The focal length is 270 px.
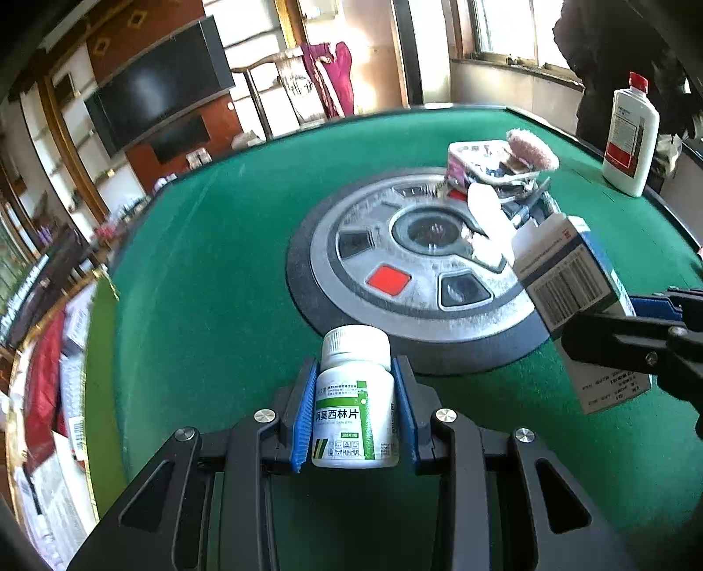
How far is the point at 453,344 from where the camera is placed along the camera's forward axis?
140 mm

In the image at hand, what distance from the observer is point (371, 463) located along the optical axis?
73 mm

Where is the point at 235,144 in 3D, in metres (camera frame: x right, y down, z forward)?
(-0.859, -1.124, 1.617)

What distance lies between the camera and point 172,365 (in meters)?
0.162

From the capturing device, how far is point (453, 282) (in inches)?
6.57

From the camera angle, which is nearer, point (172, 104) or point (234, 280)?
point (234, 280)

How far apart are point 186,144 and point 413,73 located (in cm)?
176.8

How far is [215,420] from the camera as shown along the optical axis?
133mm

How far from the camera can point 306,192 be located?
27.8cm

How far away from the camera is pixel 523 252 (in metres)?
0.083

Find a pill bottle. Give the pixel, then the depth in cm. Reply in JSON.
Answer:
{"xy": [355, 402], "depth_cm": 8.5}

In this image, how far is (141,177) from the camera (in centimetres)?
163.8

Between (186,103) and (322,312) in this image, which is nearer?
(322,312)

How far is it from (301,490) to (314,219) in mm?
212

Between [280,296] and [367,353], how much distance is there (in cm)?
10.6

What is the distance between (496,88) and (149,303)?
190.6 centimetres

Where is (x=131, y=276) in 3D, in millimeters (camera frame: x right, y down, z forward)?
(-279, -26, 255)

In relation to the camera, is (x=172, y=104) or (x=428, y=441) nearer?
(x=428, y=441)
